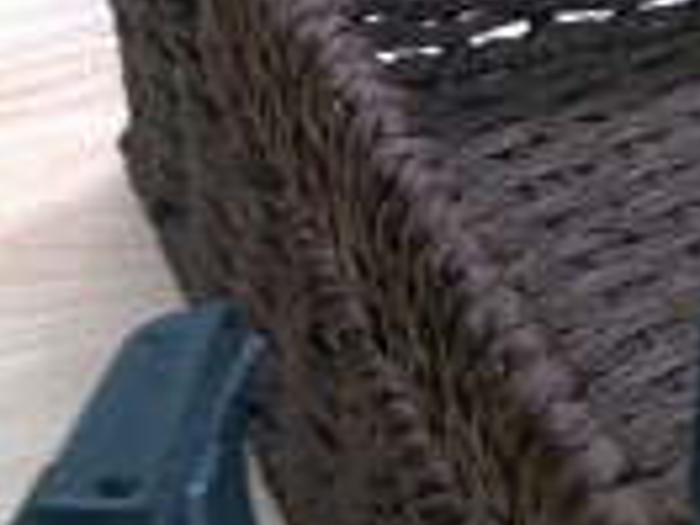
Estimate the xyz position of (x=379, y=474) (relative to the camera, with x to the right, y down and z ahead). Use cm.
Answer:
(0.3, 2.4, 12.9)

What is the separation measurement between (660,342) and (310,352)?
99 mm

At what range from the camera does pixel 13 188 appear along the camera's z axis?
0.270m

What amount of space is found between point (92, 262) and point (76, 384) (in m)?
0.033

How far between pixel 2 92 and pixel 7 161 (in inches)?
1.00

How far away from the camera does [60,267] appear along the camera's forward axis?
0.254 m

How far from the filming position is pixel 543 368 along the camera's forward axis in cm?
8.0

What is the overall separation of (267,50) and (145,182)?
14.1cm

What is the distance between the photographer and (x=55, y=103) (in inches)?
11.42

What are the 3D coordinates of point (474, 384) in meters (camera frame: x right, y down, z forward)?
(0.009, 0.009, 0.085)

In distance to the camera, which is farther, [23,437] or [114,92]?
[114,92]

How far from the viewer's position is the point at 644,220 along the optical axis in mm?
251

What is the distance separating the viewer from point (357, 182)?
9.8 cm

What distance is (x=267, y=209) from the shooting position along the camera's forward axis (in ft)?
0.531

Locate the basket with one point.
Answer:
(342, 220)

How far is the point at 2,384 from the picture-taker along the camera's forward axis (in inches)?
9.15

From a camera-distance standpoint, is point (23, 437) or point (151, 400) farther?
point (23, 437)
